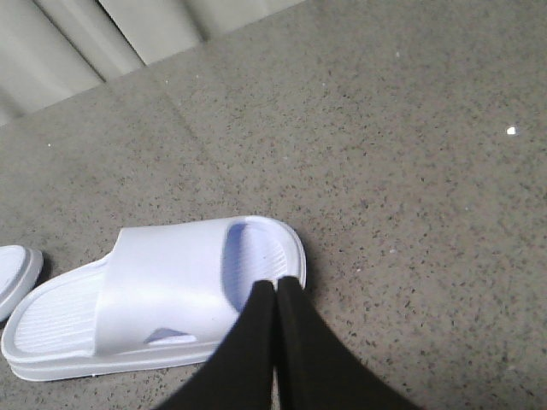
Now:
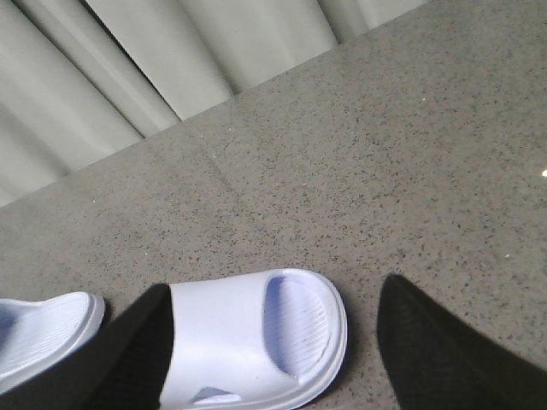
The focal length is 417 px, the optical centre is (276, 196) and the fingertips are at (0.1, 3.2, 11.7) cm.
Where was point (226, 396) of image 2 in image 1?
[182, 337]
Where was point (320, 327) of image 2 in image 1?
[280, 272]
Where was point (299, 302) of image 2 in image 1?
[260, 249]
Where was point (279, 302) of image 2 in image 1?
[239, 249]
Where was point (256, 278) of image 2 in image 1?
[218, 224]
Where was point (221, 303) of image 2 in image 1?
[180, 247]
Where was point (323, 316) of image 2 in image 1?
[283, 262]
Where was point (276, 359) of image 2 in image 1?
[234, 302]
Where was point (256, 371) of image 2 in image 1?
[214, 312]
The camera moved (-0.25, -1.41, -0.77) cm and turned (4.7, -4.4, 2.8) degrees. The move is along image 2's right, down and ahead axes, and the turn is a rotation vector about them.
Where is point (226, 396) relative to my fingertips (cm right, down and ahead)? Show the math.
Same point in image 1: (182, 337)
Lens distortion: small
With the camera's turn undone = (182, 337) rotated by (-4.7, 4.4, -2.8) degrees = (221, 378)
Disparity in y = 378 − 396 = -18 px
Pixels from centre = 378 − 196 = 182 px
Depth = (focal length × move down − pixels from centre × move ahead) / disparity = (417 × (-1.41) − 182 × (-0.77)) / (-18) = (-587.97 − (-140.14)) / (-18) = -447.83 / (-18) = 24.9 cm
Right of the camera = (x − centre x) × depth / focal length = (226 − 276) × 24.9 / 417 = -3.0 cm
Down from the camera = (y − centre y) × depth / focal length = (396 − 196) × 24.9 / 417 = 11.9 cm
Offset = (right, down, depth) − fingertips = (-3.0, 11.9, 24.9) − (0.1, 3.2, 11.7) = (-3.1, 8.7, 13.2) cm
Is that point where the fingertips would close? no
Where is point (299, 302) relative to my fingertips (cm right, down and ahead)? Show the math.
Same point in image 1: (260, 249)
Lens distortion: small
With the camera's turn undone = (260, 249) rotated by (-4.7, 4.4, -2.8) degrees = (296, 284)
Disparity in y = 284 − 302 = -18 px
Pixels from centre = 284 − 196 = 88 px
Depth = (focal length × move down − pixels from centre × move ahead) / disparity = (417 × (-1.41) − 88 × (-0.77)) / (-18) = (-587.97 − (-67.76)) / (-18) = -520.21 / (-18) = 28.9 cm
Right of the camera = (x − centre x) × depth / focal length = (299 − 276) × 28.9 / 417 = 1.6 cm
Down from the camera = (y − centre y) × depth / focal length = (302 − 196) × 28.9 / 417 = 7.3 cm
Offset = (right, down, depth) − fingertips = (1.6, 7.3, 28.9) − (0.1, 3.2, 11.7) = (1.5, 4.1, 17.2) cm
Is that point where the fingertips would close? no
